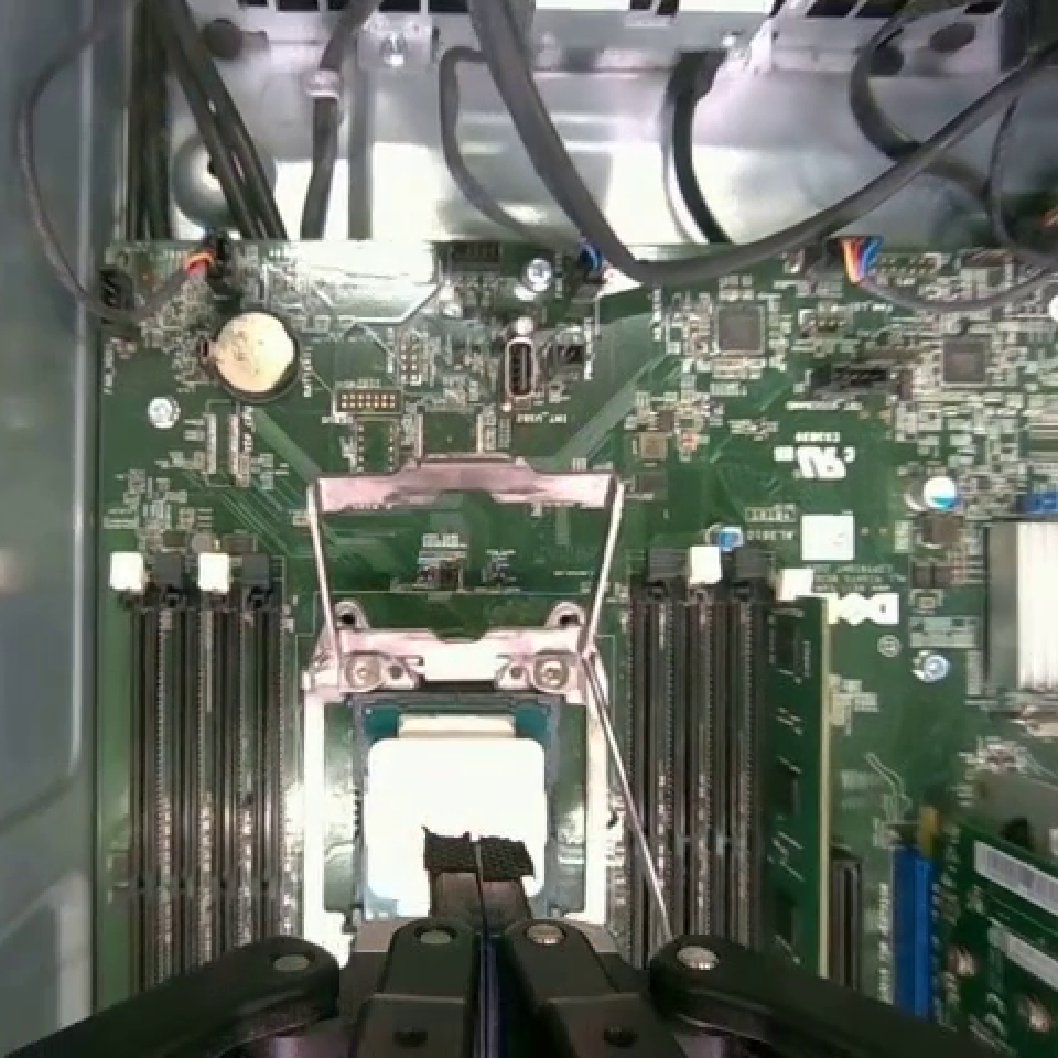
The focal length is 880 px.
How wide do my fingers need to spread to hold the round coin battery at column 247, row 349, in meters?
0.022 meters, roughly.
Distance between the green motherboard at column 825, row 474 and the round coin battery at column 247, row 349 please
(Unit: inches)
They're about 5.9 inches apart.
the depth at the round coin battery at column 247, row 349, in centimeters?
I'd estimate 21.7 centimeters.
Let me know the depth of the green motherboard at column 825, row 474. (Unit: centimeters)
That's 22.3 centimeters.
